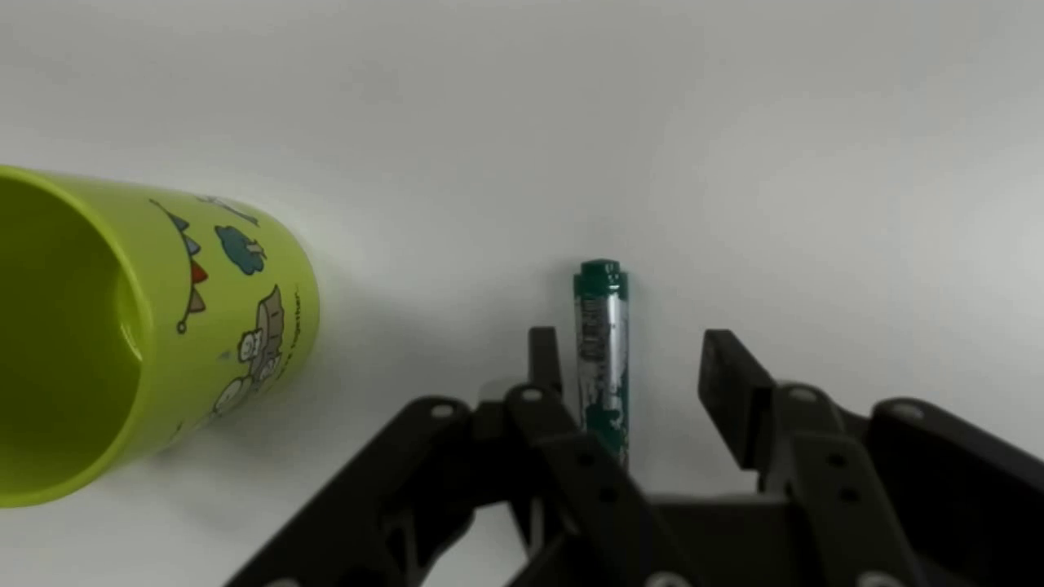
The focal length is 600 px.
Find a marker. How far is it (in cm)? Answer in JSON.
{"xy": [602, 350], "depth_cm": 21.3}
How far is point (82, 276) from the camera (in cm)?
21.4
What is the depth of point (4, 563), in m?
0.260
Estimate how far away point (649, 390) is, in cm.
22.9
